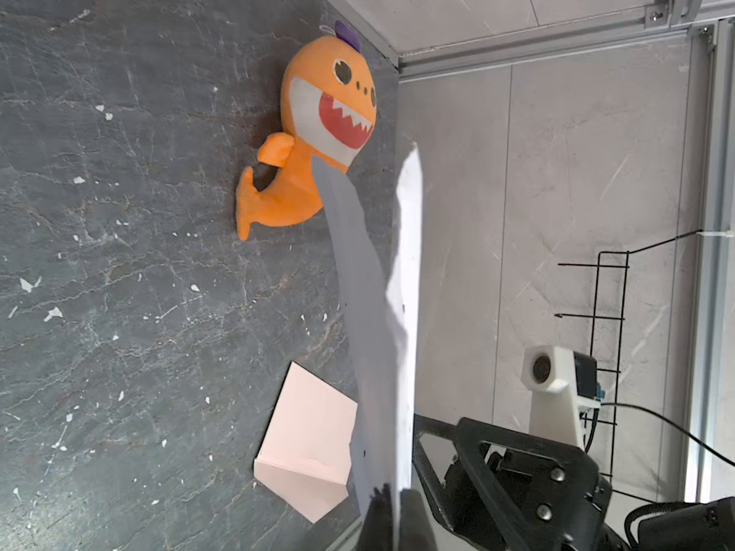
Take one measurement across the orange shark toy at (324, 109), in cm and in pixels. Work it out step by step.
True size ~ 21.9 cm
Edges: (275, 226), (357, 35)
Apparent size = sqrt((357 - 275)**2 + (226 - 35)**2) = 208 px
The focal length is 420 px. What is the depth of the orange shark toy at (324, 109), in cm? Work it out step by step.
Depth = focal length * true size / apparent size = 420 * 21.9 / 208 = 44.2 cm
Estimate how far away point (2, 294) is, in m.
0.26
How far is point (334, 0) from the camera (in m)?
0.57
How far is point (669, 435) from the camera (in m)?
0.61
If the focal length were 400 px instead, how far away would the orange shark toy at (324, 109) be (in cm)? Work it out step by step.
Depth = focal length * true size / apparent size = 400 * 21.9 / 208 = 42.1 cm
